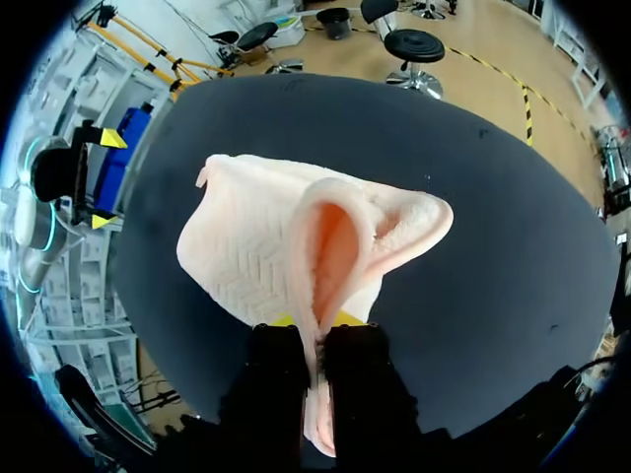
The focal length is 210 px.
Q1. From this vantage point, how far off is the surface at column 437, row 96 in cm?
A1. 88.4 centimeters

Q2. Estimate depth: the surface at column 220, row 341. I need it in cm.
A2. 24.7 centimeters

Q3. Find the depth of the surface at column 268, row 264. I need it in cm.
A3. 18.6 centimeters

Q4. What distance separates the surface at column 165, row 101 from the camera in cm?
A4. 109.1 centimeters

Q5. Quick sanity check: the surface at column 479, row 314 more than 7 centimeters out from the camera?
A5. Yep

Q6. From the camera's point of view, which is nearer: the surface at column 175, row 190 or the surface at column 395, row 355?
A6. The surface at column 395, row 355

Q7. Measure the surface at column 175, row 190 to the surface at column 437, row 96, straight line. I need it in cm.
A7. 133.9 centimeters

